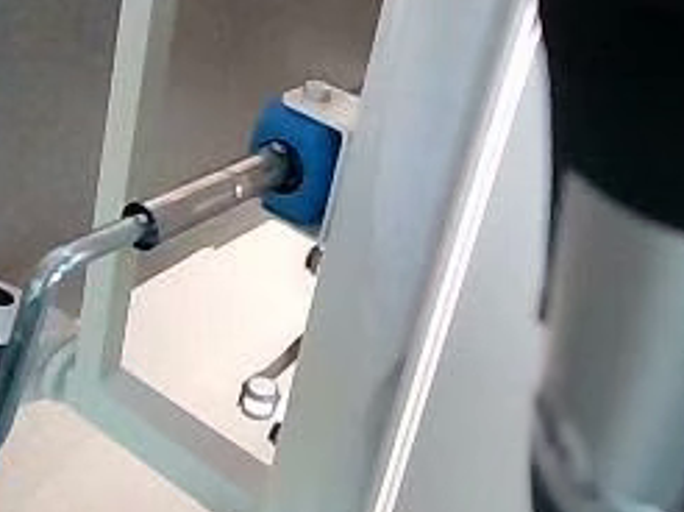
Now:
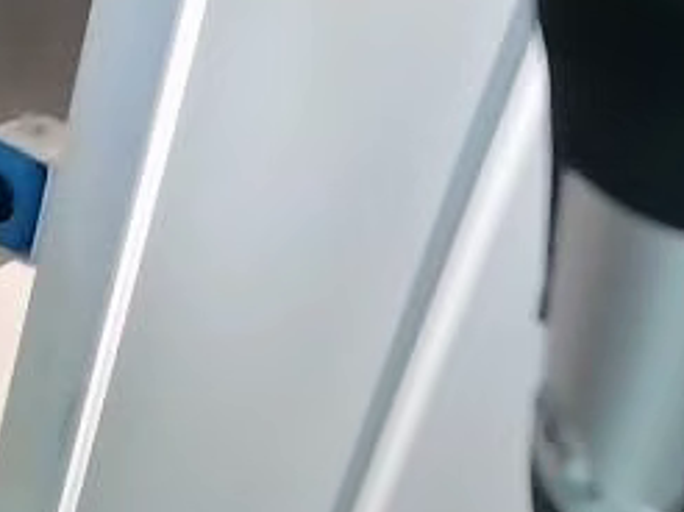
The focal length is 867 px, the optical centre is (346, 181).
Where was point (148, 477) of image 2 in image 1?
[482, 474]
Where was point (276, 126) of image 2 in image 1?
hidden
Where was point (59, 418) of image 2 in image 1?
[359, 402]
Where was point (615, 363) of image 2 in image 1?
on the gripper
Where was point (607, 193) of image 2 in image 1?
on the gripper
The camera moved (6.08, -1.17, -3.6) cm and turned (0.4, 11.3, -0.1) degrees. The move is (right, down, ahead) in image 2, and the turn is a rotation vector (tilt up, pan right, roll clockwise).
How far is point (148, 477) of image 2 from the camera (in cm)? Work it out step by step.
Same point in image 1: (482, 474)
Lens distortion: small
Without the rotation = (482, 474) rotated by (-0.4, -11.3, 0.1) degrees = (309, 478)
Shift in x = 309 - 148 = 161 px
Pixels from centre = 309 - 346 = -37 px
Depth = (focal length * move right - pixels from centre * move ahead) / shift = (867 * 6.08 - (-37) * (-3.6)) / 161 = (5271.36 - 133.2) / 161 = 5138.16 / 161 = 31.9 cm
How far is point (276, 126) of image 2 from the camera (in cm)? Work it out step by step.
Same point in image 1: hidden, so can't triangulate
Depth by eye ~ 28.4 cm
